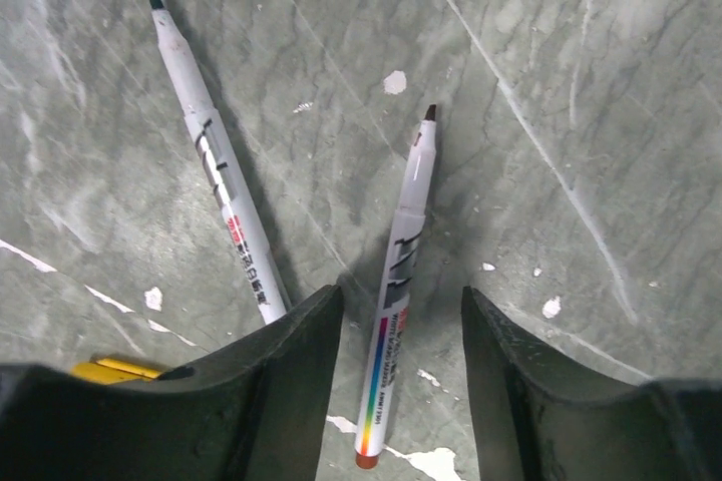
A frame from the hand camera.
Left/right offset of the white pen at pixel (204, 122) with respect to the end effector?
left: 0.058 metres
what's the forward distance to the white pen at pixel (204, 122) from the fingertips along the tool axis
0.027 metres
